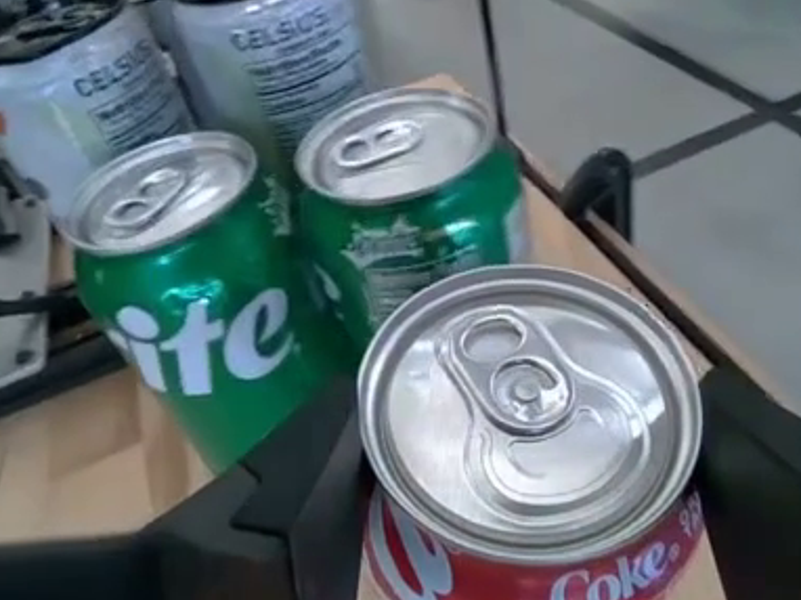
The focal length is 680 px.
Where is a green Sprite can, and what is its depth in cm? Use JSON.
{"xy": [191, 273], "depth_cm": 18.2}
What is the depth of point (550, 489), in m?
0.096
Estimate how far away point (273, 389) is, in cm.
21.0
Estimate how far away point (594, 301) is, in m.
0.115
